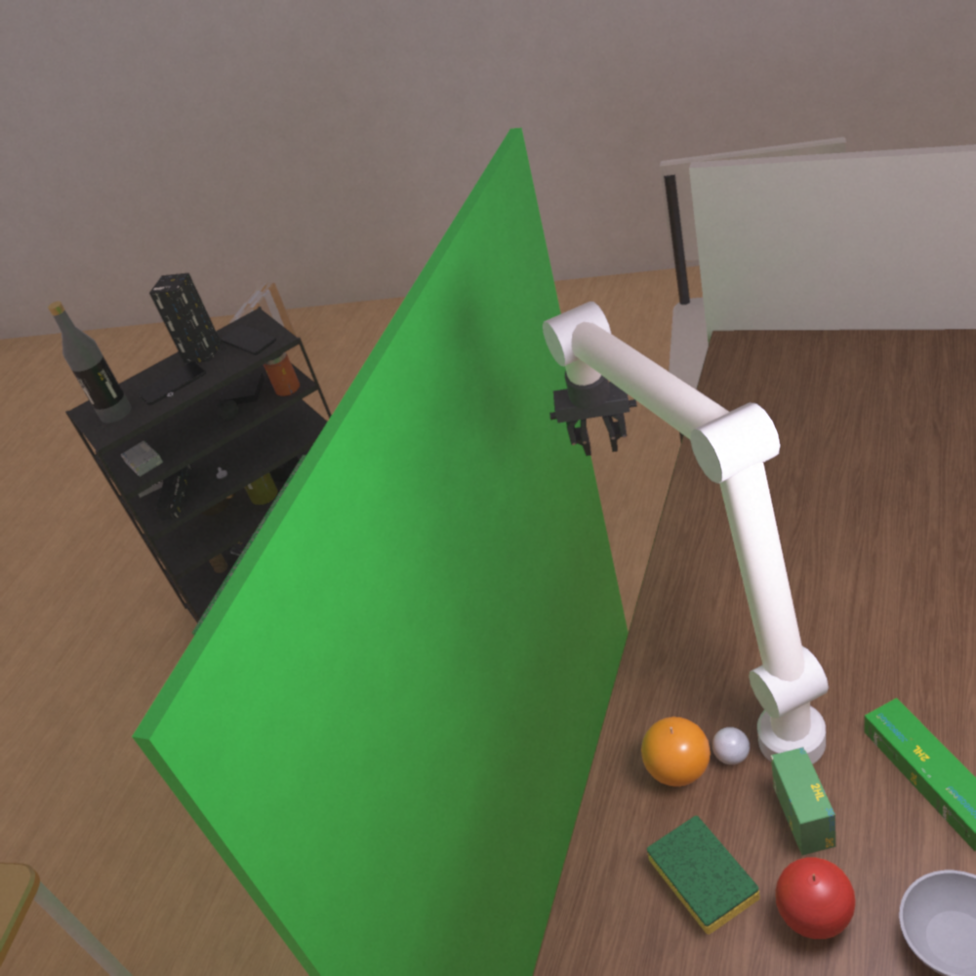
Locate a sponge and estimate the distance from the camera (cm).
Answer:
[703, 874], 117.0 cm

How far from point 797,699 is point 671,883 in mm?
242

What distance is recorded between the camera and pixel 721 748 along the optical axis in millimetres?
1267

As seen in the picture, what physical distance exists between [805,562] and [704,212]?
0.631 meters

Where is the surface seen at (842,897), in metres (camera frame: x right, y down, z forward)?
(0.353, 0.408, 1.082)

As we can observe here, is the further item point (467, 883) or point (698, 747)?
point (467, 883)

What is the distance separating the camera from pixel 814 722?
49.81 inches

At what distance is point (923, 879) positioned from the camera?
1101 mm

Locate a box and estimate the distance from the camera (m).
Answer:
(803, 801), 1.161 m

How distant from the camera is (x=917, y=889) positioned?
1.103 metres

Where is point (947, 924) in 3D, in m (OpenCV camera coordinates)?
(0.463, 0.441, 1.096)

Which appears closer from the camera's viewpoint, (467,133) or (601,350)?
(601,350)

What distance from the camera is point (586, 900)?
120.4cm

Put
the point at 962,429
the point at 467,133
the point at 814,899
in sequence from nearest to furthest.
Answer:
1. the point at 814,899
2. the point at 962,429
3. the point at 467,133

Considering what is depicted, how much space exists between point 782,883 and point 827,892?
4.6 centimetres

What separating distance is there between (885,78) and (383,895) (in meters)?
2.847

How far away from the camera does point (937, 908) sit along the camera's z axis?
110.7cm

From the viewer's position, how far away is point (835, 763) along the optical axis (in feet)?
4.132

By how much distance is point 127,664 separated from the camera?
2.951m
